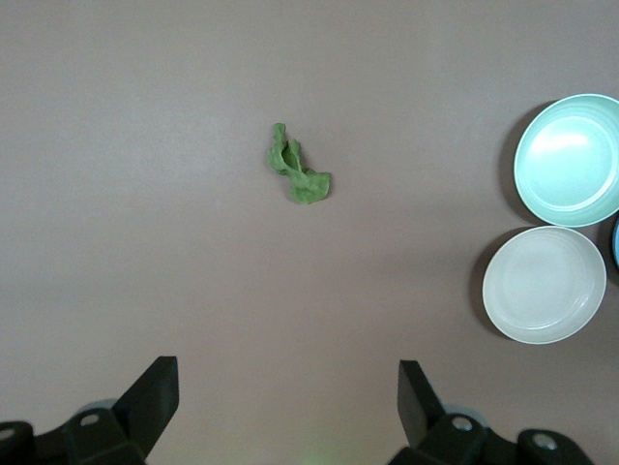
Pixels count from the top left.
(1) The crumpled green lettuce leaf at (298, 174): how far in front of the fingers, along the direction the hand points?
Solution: About 397mm, forward only.
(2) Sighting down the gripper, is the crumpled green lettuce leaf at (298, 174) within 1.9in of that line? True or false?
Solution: False.
